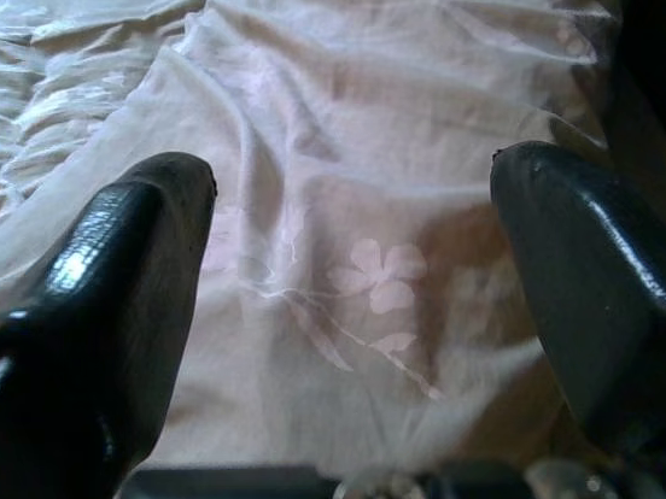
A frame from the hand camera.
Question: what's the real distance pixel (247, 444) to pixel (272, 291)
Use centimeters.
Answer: 6.3 cm.

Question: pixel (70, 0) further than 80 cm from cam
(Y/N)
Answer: N.

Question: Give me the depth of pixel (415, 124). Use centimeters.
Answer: 26.8 cm.

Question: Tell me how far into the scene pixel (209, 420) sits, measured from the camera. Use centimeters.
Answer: 20.3 cm.

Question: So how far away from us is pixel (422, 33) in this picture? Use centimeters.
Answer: 31.3 cm.

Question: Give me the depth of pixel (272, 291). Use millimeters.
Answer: 218 mm.

